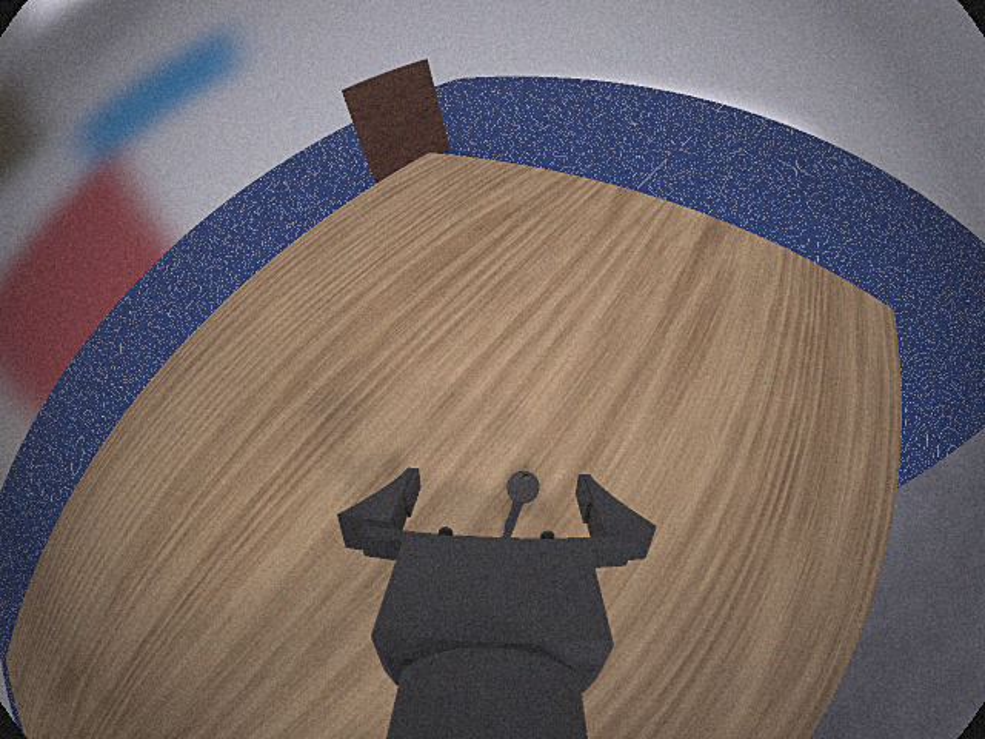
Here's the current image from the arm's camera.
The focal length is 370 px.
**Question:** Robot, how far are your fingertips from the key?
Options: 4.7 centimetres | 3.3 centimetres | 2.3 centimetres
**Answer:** 4.7 centimetres

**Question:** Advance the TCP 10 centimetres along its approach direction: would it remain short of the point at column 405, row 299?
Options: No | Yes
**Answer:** Yes

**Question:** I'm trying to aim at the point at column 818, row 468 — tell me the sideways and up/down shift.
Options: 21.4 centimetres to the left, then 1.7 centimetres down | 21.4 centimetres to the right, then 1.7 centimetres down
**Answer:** 21.4 centimetres to the right, then 1.7 centimetres down

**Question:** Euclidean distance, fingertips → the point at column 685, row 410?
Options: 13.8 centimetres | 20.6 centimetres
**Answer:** 13.8 centimetres

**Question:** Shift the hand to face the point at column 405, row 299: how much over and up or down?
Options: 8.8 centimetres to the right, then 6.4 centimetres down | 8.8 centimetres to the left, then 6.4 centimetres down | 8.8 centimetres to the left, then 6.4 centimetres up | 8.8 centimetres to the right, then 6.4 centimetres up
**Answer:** 8.8 centimetres to the left, then 6.4 centimetres up

